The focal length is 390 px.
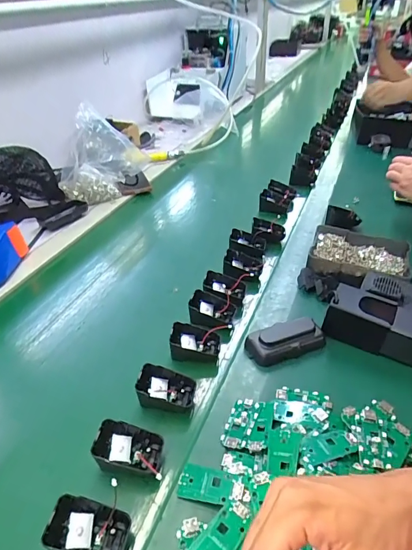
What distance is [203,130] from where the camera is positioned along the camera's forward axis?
1329mm

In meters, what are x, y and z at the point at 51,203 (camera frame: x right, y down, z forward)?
(-0.364, -0.169, 0.925)

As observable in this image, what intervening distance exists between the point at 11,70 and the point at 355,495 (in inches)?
56.47

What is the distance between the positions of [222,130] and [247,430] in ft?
3.711

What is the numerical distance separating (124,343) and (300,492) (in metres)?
0.440

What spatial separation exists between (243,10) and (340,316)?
1.251 m

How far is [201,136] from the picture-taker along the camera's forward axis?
132.9cm

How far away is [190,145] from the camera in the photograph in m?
1.312

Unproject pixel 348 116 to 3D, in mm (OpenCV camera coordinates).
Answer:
(525, -582, 1443)

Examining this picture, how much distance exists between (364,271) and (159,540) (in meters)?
0.474

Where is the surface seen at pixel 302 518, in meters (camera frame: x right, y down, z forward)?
(0.056, 0.141, 0.227)

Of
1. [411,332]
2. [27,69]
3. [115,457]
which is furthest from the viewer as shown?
[27,69]

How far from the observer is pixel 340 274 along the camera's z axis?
2.103 feet

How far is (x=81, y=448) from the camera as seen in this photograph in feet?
1.866

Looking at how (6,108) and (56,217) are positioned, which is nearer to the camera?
(56,217)

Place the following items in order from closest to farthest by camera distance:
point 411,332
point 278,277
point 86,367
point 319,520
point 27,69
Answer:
point 319,520, point 411,332, point 86,367, point 278,277, point 27,69

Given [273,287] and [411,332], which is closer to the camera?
[411,332]

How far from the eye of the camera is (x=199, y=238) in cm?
97.3

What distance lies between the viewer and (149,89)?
1.565 meters

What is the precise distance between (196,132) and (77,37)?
44.3 centimetres

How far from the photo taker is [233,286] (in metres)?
0.628

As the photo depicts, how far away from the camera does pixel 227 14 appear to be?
4.434 ft

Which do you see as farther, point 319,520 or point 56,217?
point 56,217
